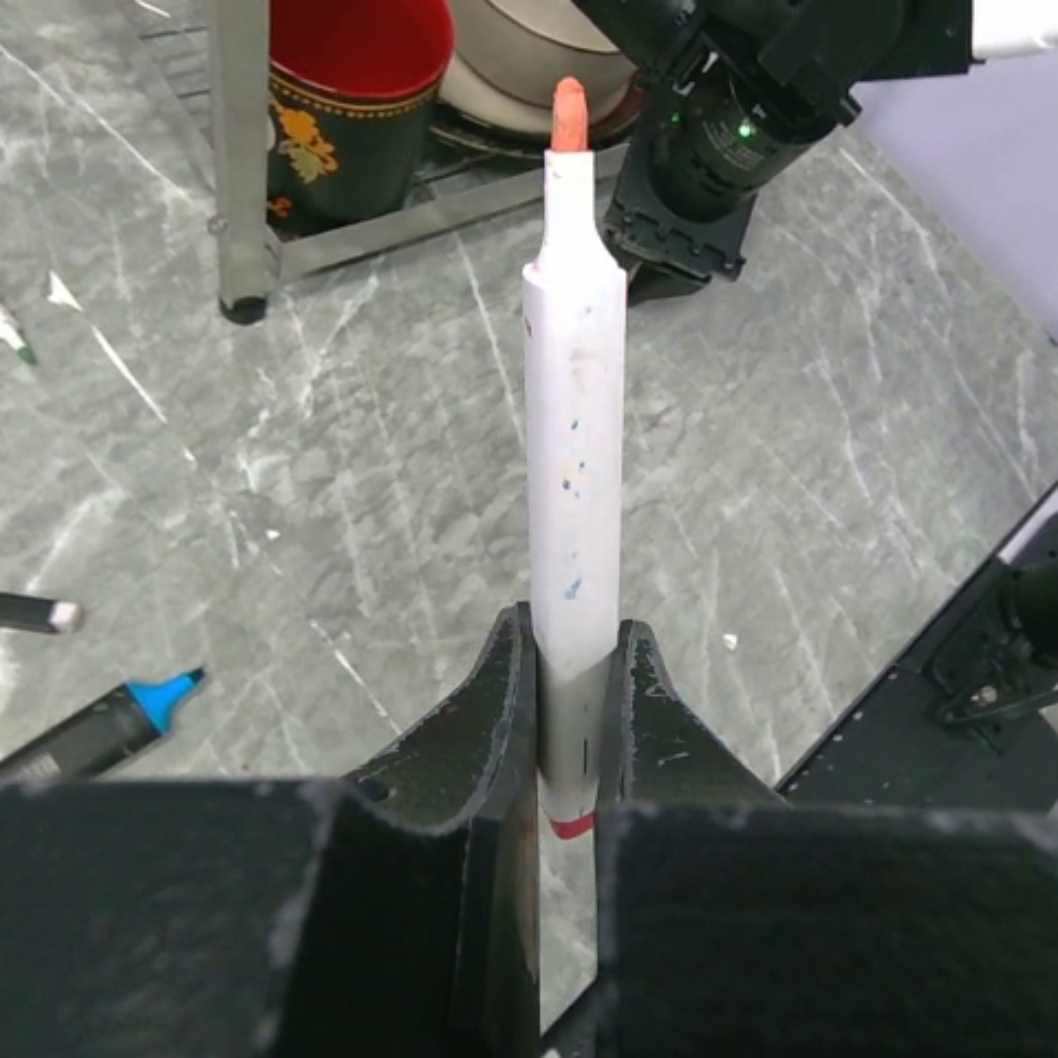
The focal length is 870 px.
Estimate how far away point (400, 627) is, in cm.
41.7
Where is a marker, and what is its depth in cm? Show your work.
Position in the image: (131, 717)
Edge pixels: (85, 709), (118, 763)
Apparent span = √((118 - 85)² + (763 - 709)²) = 63 px
Actual span ≈ 2.6 cm
Distance = focal length · actual span / apparent span = 870 · 2.6 / 63 = 35.9 cm
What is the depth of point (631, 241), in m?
0.453
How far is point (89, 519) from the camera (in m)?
0.385
